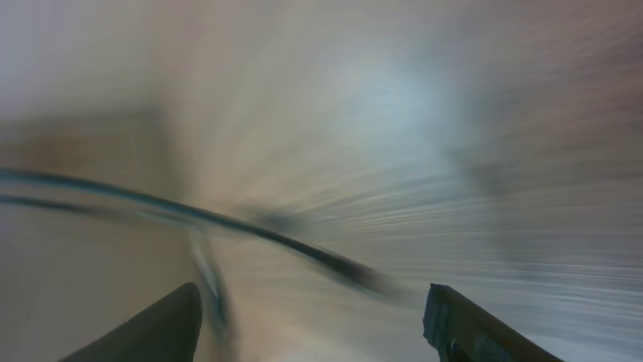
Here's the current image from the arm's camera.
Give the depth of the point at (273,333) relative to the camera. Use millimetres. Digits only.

449

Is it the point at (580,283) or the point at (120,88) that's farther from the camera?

point at (120,88)

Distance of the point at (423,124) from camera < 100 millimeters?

no

